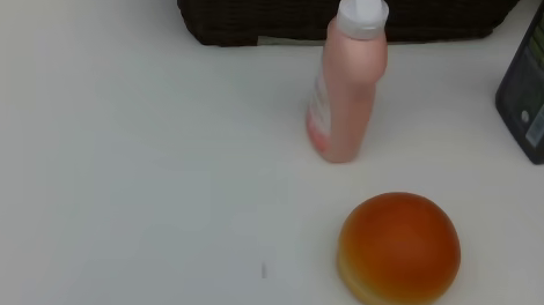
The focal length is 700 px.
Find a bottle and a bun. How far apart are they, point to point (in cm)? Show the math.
Bottle: pixel (345, 82), depth ≈ 42.1 cm
Bun: pixel (397, 252), depth ≈ 38.5 cm
Difference across the image ≈ 10.0 cm
Depth difference = 42.1 - 38.5 = 3.6 cm
Distance = √(difference across the image² + depth difference²) = √(10.0² + 3.6²) = 10.6 cm
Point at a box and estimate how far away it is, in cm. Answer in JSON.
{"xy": [530, 95], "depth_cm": 46.2}
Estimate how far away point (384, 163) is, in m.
0.48
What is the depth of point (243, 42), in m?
0.54
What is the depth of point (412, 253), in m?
0.38
